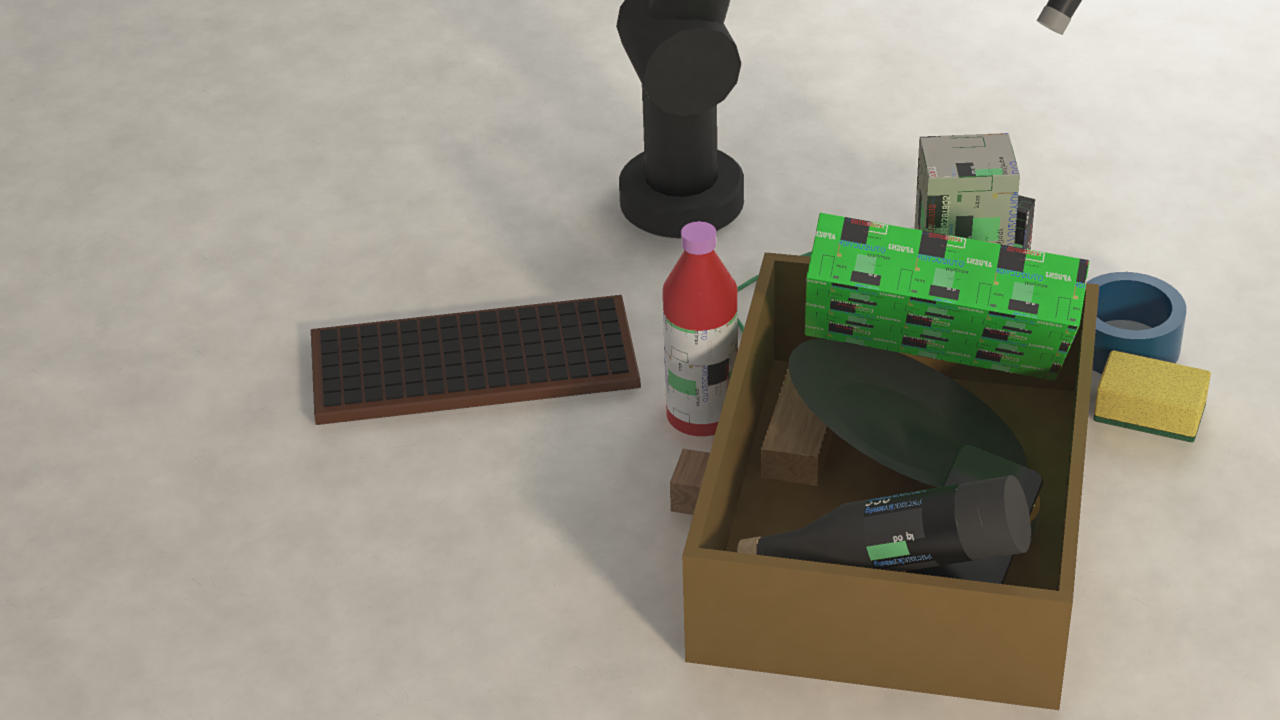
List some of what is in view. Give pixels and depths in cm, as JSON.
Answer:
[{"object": "bottle", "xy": [912, 529], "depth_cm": 175.3}, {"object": "plate", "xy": [897, 408], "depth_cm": 199.6}]

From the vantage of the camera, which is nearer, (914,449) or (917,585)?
(917,585)

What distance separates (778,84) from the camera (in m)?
2.51

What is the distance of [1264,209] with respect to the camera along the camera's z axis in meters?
2.30

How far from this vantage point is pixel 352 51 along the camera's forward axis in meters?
2.60

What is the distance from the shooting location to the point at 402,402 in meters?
2.09

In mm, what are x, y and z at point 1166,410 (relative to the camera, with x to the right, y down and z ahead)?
(467, 45, 2023)

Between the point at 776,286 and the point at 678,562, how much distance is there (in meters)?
0.29

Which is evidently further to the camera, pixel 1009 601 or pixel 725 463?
pixel 725 463

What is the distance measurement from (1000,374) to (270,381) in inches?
26.77

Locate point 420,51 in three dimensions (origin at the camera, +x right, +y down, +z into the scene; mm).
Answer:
(-249, -350, 2591)

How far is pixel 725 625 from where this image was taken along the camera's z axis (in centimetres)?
181.4

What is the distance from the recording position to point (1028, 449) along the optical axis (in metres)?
2.03

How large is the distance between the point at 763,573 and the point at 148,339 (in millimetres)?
738

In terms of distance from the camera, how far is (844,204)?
2.33 meters

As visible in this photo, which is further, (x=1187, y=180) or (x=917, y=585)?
(x=1187, y=180)

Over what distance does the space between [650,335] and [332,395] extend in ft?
1.01

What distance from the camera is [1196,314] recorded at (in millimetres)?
2177
